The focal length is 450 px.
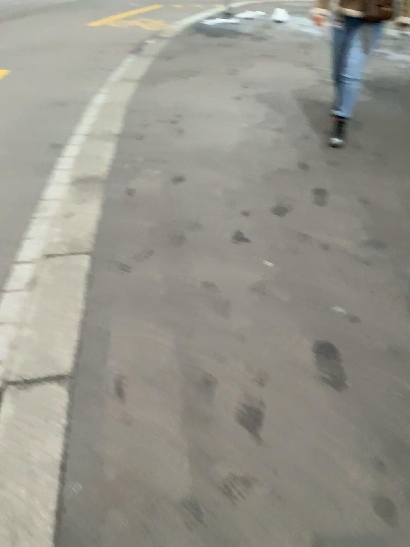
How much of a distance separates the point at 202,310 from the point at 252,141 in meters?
1.97

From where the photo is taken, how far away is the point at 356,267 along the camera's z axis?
86.6 inches

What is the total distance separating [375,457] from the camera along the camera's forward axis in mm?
1408

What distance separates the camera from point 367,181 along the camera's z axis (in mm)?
2973

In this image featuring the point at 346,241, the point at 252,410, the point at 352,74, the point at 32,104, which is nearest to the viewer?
the point at 252,410

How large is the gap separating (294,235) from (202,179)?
0.83 m

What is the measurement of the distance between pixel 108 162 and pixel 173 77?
88.0 inches

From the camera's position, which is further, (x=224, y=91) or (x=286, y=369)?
(x=224, y=91)

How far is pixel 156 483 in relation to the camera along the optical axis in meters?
1.36

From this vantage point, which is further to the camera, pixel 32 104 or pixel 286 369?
pixel 32 104

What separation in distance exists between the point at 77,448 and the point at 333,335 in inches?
41.7

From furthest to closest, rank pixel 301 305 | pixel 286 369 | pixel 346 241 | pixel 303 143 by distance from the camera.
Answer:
pixel 303 143 > pixel 346 241 > pixel 301 305 > pixel 286 369

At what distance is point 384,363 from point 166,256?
112cm

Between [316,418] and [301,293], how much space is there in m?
0.66

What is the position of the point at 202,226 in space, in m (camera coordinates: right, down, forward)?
(-0.01, -0.23, 2.50)

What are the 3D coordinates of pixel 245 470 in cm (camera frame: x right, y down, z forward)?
(13, 62, 138)

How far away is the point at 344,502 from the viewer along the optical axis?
4.26ft

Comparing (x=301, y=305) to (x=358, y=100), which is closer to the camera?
(x=301, y=305)

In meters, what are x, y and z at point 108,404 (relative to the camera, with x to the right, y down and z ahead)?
(-0.33, 0.48, 1.58)

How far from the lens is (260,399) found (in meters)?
1.59

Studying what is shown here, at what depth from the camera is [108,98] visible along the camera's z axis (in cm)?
440

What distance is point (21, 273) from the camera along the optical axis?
88.0 inches

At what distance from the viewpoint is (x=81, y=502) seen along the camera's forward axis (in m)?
1.32
